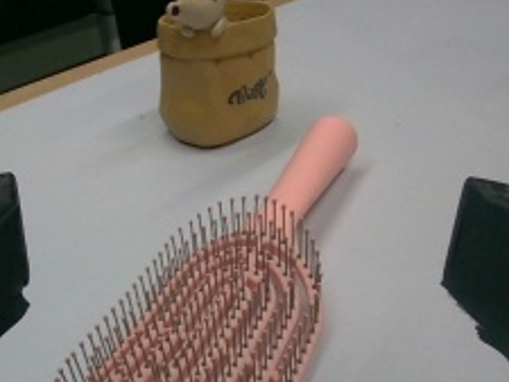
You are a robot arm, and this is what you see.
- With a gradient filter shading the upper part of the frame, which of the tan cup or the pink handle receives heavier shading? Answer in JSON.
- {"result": "the tan cup"}
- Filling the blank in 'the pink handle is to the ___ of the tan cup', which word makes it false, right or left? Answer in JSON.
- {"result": "left"}
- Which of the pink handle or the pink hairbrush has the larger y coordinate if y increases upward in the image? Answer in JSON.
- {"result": "the pink handle"}
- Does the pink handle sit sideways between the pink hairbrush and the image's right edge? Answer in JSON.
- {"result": "yes"}
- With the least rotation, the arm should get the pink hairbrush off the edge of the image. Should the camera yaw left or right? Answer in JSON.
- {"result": "right"}
